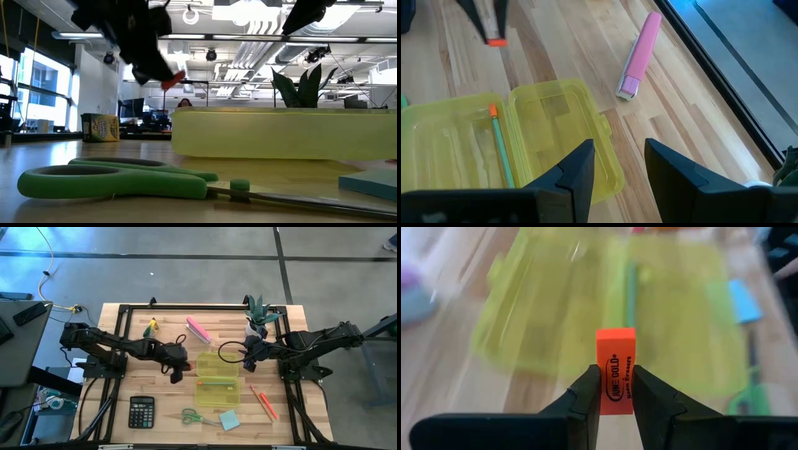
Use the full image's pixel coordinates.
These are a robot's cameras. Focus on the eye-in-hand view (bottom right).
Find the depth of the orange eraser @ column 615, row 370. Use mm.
It's roughly 100 mm from the lens.

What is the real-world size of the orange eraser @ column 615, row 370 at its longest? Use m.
I'd put the orange eraser @ column 615, row 370 at 0.046 m.

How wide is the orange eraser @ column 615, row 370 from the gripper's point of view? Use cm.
Probably around 1.6 cm.

